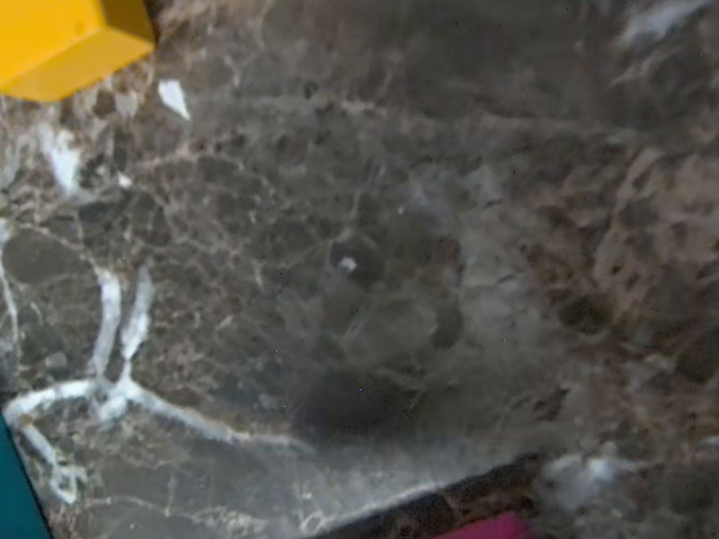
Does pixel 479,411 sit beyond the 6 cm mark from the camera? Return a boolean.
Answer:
true
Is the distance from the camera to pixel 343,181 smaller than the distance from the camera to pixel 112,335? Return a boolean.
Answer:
true
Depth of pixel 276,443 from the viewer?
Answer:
12.5 cm
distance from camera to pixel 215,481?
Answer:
13.1 cm
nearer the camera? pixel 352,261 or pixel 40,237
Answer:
pixel 352,261
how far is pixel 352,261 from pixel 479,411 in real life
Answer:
3.5 cm
